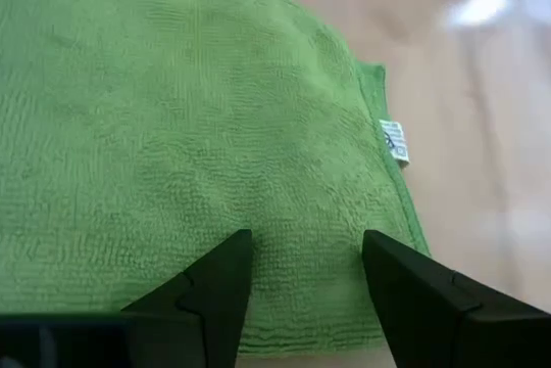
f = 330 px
**Question:** For the green towel at (x=168, y=118) to come late in a sideways sweep across the picture, which side should the sweep start on, left or right?
**Answer:** Right.

**Question:** Would a gripper nudging the green towel at (x=168, y=118) straight to the image's vertical midline push it right or left?
**Answer:** Right.

